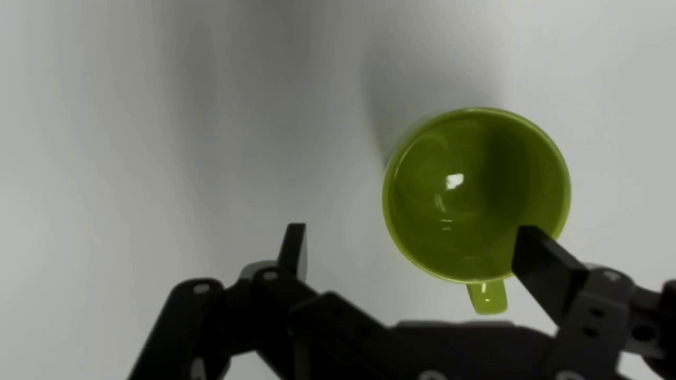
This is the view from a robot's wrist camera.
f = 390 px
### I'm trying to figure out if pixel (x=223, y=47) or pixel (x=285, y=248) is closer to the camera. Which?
From the camera's viewpoint, the closer of pixel (x=223, y=47) and pixel (x=285, y=248) is pixel (x=285, y=248).

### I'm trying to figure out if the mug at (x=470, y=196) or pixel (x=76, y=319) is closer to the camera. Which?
From the camera's viewpoint, the closer of the mug at (x=470, y=196) and pixel (x=76, y=319) is the mug at (x=470, y=196).

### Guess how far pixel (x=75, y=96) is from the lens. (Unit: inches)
Measured from the camera, pixel (x=75, y=96) is 11.7 inches away.

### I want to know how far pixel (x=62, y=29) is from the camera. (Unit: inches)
The distance between the camera and pixel (x=62, y=29) comes out to 11.3 inches.

